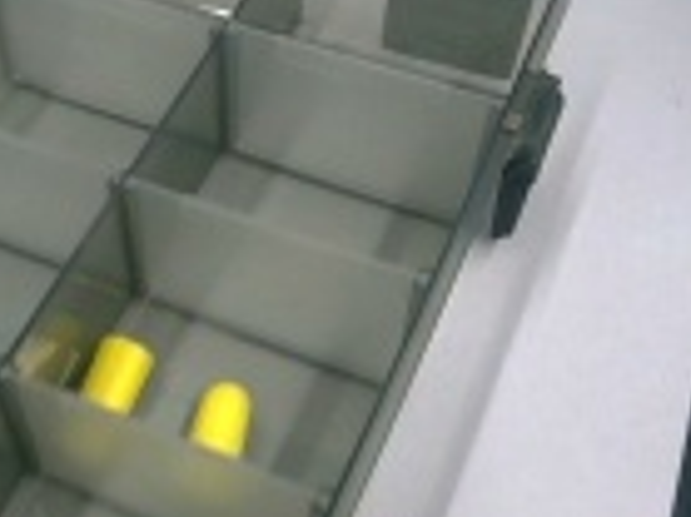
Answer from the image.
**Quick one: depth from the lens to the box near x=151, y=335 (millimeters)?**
Depth: 238 mm.

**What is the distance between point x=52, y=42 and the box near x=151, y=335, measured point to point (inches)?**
Roughly 3 in.

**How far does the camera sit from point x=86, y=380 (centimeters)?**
Estimated at 22 cm.

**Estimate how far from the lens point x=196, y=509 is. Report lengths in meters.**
Point x=196, y=509 sits about 0.20 m away.

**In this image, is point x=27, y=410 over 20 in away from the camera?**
no

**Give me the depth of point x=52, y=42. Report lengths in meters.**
It's 0.26 m away.

